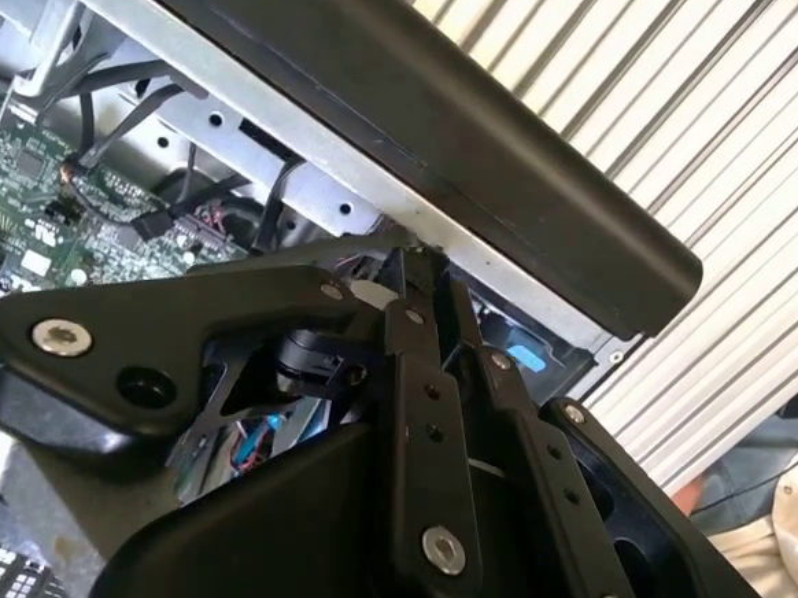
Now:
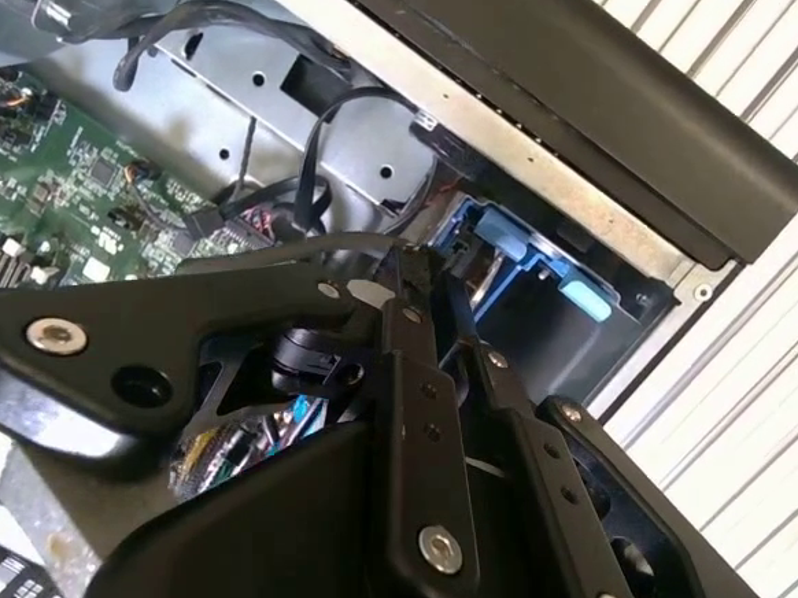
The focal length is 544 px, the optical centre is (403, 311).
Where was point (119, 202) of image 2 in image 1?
[53, 194]
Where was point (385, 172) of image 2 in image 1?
[345, 208]
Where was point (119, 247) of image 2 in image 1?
[59, 239]
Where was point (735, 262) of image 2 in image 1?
[641, 335]
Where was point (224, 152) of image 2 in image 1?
[162, 140]
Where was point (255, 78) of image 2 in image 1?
[212, 118]
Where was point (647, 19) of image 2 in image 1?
[585, 18]
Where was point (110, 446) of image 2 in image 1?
on the gripper
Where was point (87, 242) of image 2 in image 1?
[21, 234]
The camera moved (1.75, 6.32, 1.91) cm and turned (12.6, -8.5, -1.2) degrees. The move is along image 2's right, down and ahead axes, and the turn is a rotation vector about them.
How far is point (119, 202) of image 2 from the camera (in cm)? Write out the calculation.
Match in image 1: (53, 194)
Lens distortion: small
Without the rotation = (53, 194) rotated by (-12.6, 8.5, 1.2) degrees = (165, 314)
Parallax in y = 314 - 202 = 112 px
Pixels from centre = 314 - 311 = 3 px
Depth = (focal length · move down - pixels from centre · move ahead) / parallax = (544 · 6.32 - 3 · 1.91) / 112 = (3438.08 - 5.73) / 112 = 3432.35 / 112 = 30.6 cm
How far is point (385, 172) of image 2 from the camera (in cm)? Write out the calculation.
Match in image 1: (345, 208)
Lens distortion: small
Without the rotation = (345, 208) rotated by (-12.6, 8.5, 1.2) degrees = (427, 329)
Parallax in y = 329 - 172 = 157 px
Pixels from centre = 329 - 311 = 18 px
Depth = (focal length · move down - pixels from centre · move ahead) / parallax = (544 · 6.32 - 18 · 1.91) / 157 = (3438.08 - 34.38) / 157 = 3403.7 / 157 = 21.7 cm
